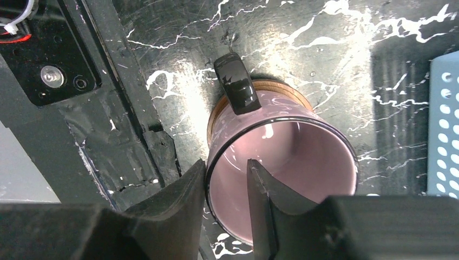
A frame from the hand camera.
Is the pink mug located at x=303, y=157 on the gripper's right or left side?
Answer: Right.
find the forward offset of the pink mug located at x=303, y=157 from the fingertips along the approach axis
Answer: 0.032 meters.
